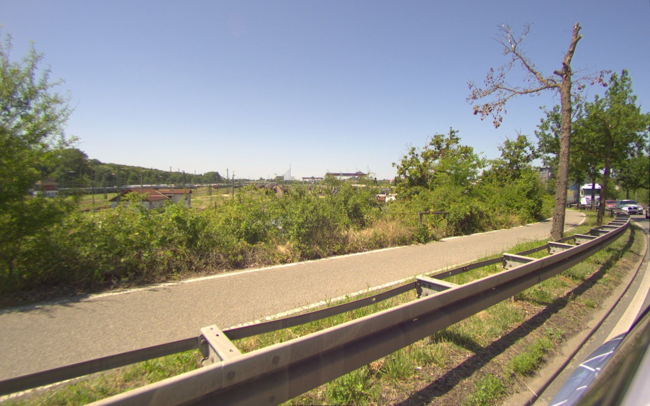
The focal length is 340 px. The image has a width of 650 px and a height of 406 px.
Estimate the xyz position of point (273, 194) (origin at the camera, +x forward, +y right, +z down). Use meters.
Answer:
(7.15, -1.02, -0.11)

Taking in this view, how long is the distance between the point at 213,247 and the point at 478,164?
14.1 m

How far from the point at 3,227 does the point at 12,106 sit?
1472mm

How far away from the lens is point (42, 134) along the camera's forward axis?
4.84 meters

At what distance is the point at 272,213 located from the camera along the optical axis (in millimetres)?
7201

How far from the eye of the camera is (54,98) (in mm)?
4517

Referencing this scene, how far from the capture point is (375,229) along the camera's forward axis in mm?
8270

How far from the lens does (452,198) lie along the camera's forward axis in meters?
12.7

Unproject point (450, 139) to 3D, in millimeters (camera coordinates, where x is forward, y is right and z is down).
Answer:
(25637, 9926, -4400)

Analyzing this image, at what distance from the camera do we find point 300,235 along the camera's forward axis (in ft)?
23.2

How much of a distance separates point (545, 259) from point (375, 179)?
18.5 feet

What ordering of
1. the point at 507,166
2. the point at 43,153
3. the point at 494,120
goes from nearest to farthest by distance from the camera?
the point at 43,153, the point at 494,120, the point at 507,166

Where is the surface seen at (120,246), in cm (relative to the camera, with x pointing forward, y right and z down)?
(504, -300, 68)

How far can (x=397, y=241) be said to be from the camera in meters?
8.61

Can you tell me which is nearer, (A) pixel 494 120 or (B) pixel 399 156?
(A) pixel 494 120

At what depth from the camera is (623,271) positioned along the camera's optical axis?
20.6 feet

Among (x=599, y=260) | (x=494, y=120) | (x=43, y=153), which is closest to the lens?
(x=43, y=153)

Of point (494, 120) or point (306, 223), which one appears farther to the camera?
point (494, 120)

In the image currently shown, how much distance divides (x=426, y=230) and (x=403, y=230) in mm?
1002

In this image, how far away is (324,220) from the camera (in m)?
7.71

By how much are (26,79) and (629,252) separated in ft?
39.9

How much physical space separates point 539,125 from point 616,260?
11.8 metres
